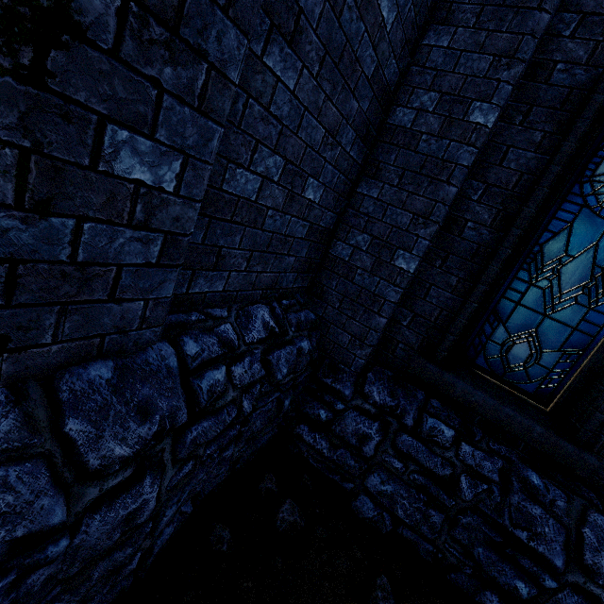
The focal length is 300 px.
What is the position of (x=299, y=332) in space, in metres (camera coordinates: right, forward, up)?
(-0.03, 3.36, -0.34)

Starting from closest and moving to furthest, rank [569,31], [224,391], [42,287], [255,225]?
[42,287] < [224,391] < [255,225] < [569,31]

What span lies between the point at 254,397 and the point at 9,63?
2.35 m

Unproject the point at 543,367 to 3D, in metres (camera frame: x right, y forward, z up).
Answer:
(2.54, 3.18, -0.69)

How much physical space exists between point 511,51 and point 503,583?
15.2ft

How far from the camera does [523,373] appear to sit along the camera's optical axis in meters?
3.27

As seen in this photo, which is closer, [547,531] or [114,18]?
[114,18]

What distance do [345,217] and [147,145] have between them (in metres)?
2.56

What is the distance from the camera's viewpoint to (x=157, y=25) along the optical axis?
105cm

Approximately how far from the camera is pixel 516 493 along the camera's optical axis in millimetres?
2838

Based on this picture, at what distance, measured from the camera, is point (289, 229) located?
2900 mm

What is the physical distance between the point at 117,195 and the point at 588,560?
164 inches

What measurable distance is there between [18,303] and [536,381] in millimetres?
4210

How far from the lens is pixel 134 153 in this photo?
1.19 m

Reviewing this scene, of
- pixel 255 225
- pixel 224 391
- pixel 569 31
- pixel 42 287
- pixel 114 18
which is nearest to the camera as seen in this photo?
pixel 114 18

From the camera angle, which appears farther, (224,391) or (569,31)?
(569,31)

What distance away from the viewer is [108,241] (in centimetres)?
127

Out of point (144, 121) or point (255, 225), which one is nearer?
point (144, 121)

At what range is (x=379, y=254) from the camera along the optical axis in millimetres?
3332

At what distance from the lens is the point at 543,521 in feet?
8.72

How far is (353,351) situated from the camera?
3557 millimetres

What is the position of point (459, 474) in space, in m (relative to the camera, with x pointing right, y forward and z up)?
(1.55, 2.99, -1.70)

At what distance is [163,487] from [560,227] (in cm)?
409
